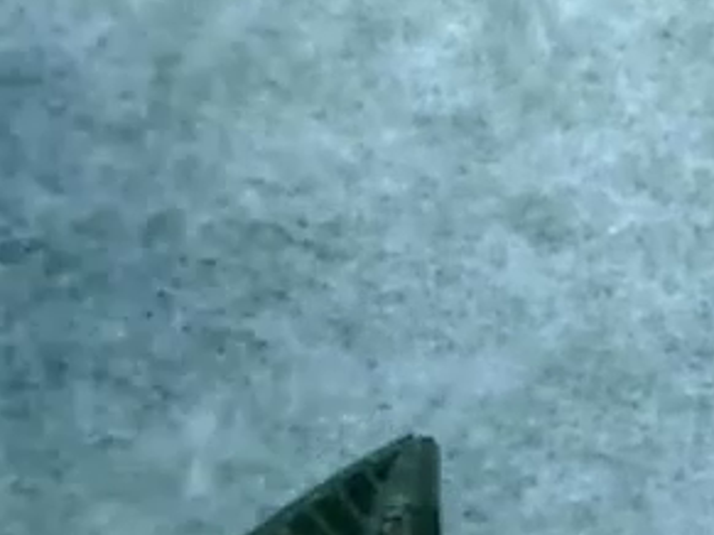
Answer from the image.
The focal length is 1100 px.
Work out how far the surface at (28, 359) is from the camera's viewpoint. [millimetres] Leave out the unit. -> 120
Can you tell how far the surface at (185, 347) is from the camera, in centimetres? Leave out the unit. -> 12.0
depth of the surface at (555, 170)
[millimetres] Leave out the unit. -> 122
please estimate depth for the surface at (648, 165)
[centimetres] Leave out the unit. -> 12.2
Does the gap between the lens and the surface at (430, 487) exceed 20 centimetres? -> No.
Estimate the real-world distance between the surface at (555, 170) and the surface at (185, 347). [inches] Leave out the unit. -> 1.7
